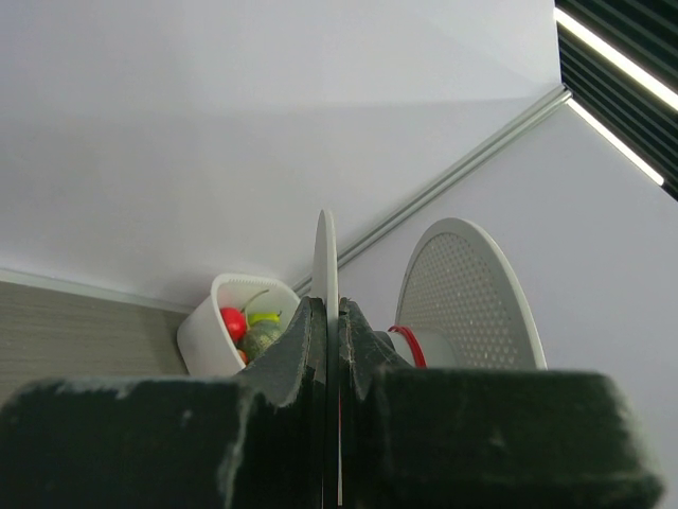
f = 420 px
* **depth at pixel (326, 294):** 13.0cm
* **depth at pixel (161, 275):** 83.9cm
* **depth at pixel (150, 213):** 69.8cm
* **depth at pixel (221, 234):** 82.1cm
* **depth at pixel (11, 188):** 55.5cm
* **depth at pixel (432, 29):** 65.3cm
